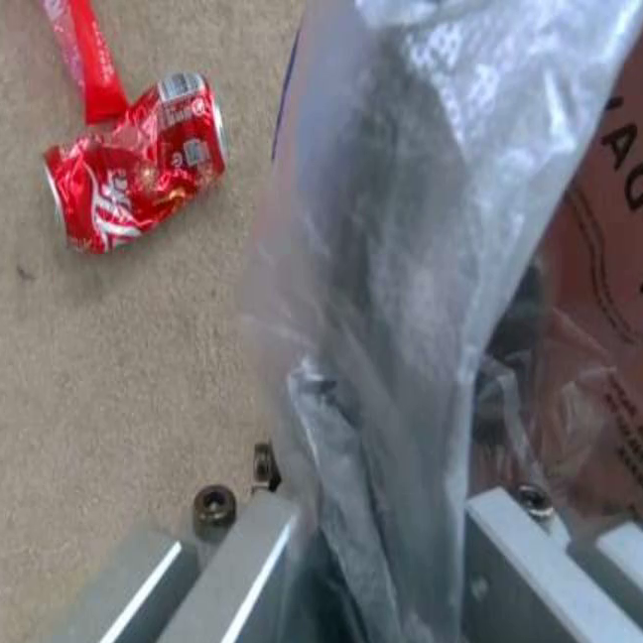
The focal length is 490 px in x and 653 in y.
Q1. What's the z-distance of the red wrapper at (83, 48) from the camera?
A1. Around 34.9 cm.

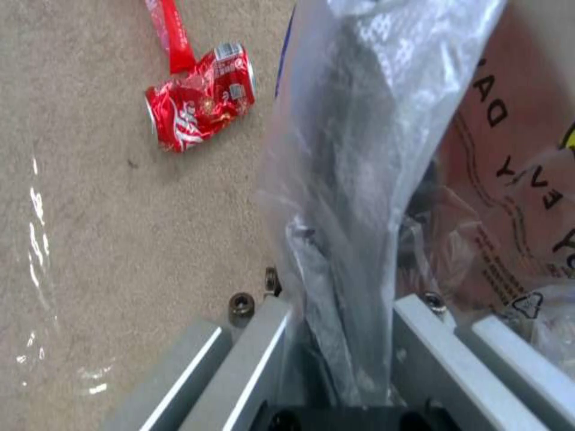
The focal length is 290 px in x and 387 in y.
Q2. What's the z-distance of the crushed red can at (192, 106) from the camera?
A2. Around 35.0 cm.

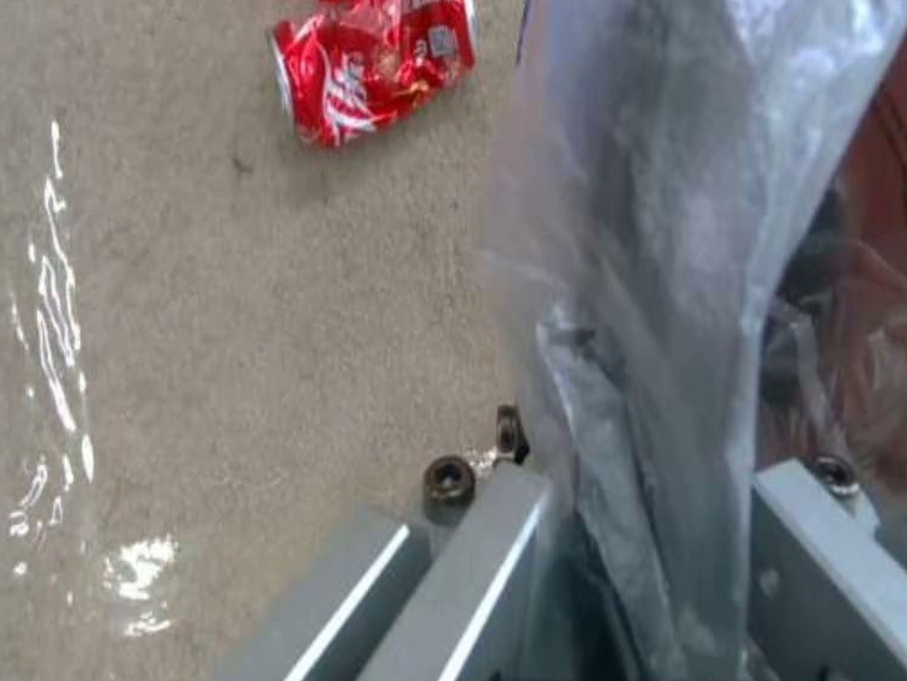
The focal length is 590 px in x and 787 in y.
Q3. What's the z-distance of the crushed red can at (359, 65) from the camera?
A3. Around 37.6 cm.

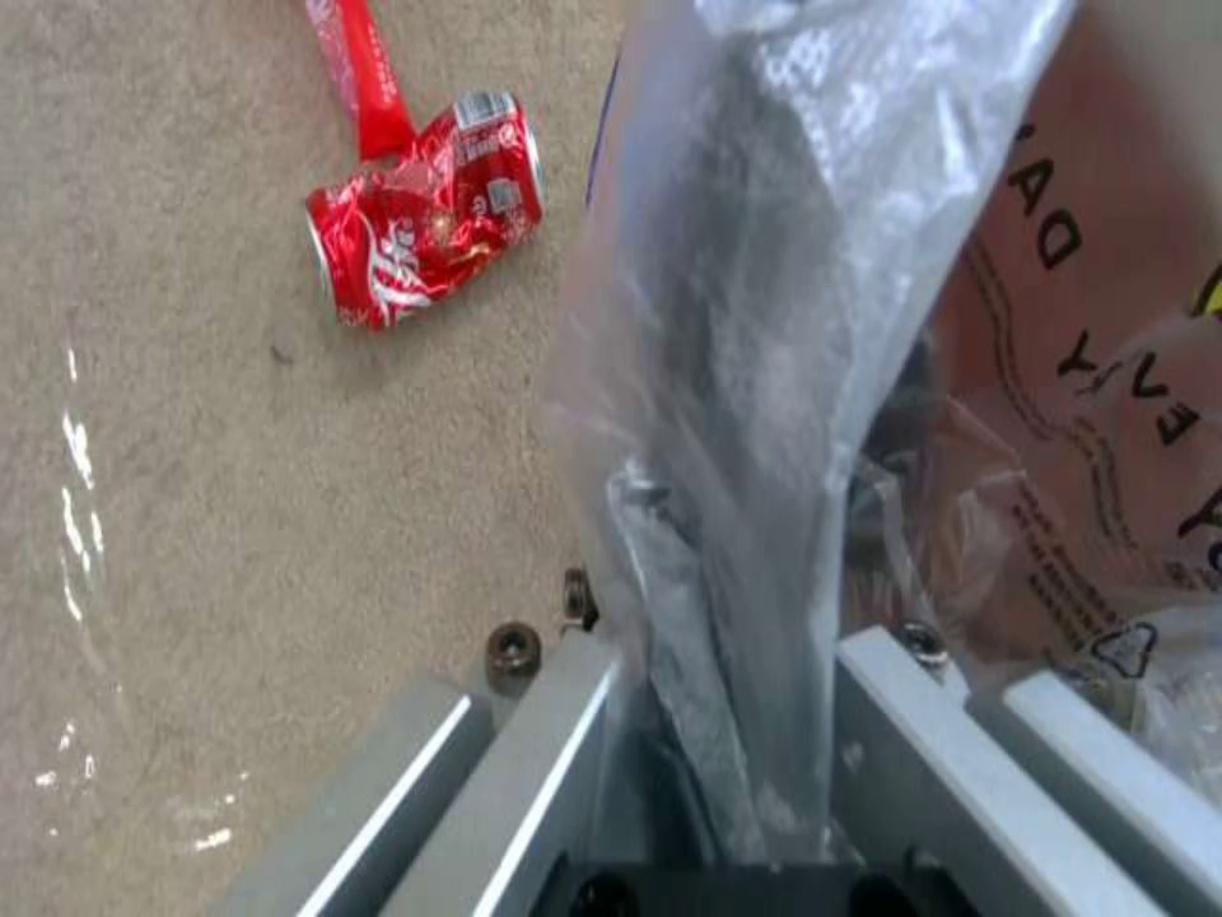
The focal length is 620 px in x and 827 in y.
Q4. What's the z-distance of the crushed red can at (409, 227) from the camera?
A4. Around 34.4 cm.

